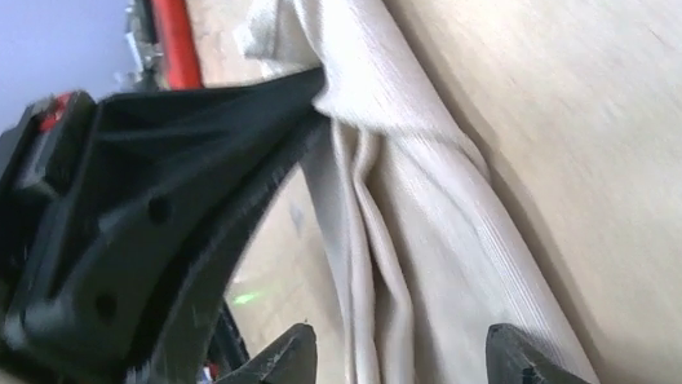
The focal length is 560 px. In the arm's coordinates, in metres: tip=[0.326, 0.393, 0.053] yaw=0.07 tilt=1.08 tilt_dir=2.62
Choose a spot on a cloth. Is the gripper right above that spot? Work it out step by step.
Cloth: at (435, 274)
Where the gripper would land: (487, 308)
Gap right in the picture: about -0.027 m
Gap up in the picture: about 0.002 m
Picture right, in the arm's axes = (cos(yaw), sin(yaw)) = (cos(0.07), sin(0.07)) = (0.998, 0.070)
Picture up, in the arm's axes = (-sin(yaw), cos(yaw)) = (-0.070, 0.998)
Move = gap right * picture right + gap up * picture up = -0.027 * (0.998, 0.070) + 0.002 * (-0.070, 0.998) = (-0.027, 0.000) m
Target = tip + move = (0.326, 0.393) + (-0.027, 0.000) = (0.299, 0.393) m
Distance to move = sqrt((-0.027)^2 + 0.000^2) = 0.027 m
Lined up (within 0.02 m)? 0.027 >= 0.02, so no
